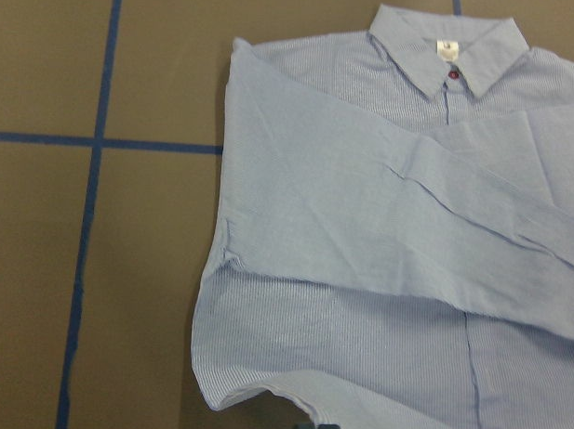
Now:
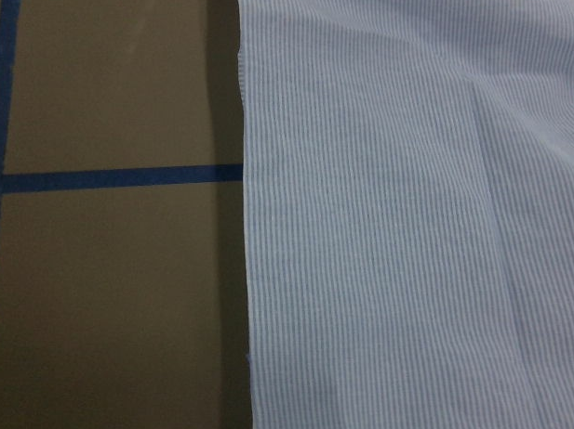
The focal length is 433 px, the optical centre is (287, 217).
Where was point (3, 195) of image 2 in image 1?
[103, 148]
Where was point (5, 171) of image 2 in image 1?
[104, 136]
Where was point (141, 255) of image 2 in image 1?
[165, 185]
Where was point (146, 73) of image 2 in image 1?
[178, 89]
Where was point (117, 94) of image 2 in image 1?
[162, 100]
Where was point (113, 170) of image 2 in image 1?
[156, 141]
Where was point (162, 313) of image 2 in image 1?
[171, 213]
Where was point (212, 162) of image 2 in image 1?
[206, 142]
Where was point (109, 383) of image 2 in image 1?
[144, 239]
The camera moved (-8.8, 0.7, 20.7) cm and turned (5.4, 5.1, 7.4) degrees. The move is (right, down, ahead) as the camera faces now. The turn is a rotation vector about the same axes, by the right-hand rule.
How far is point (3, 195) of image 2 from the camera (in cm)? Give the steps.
Match in image 1: (103, 148)
Lens distortion: small
With the camera's turn undone = (103, 148) rotated by (-5.4, -5.1, -7.4) degrees = (52, 215)
Parallax in x = 52 − 3 = 49 px
Pixels from centre = 52 − 287 = -235 px
Depth = (focal length × move right − pixels from centre × move ahead) / parallax = (433 × (-8.8) − (-235) × 20.7) / 49 = (-3810.4 − (-4864.5)) / 49 = 1054.1 / 49 = 21.5 cm
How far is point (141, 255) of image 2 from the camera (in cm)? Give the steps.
Match in image 1: (165, 185)
Lens distortion: small
With the camera's turn undone = (165, 185) rotated by (-5.4, -5.1, -7.4) degrees = (122, 244)
Parallax in x = 122 − 141 = -19 px
Pixels from centre = 122 − 287 = -165 px
Depth = (focal length × move right − pixels from centre × move ahead) / parallax = (433 × (-8.8) − (-165) × 20.7) / (-19) = (-3810.4 − (-3415.5)) / (-19) = -394.9 / (-19) = 20.8 cm
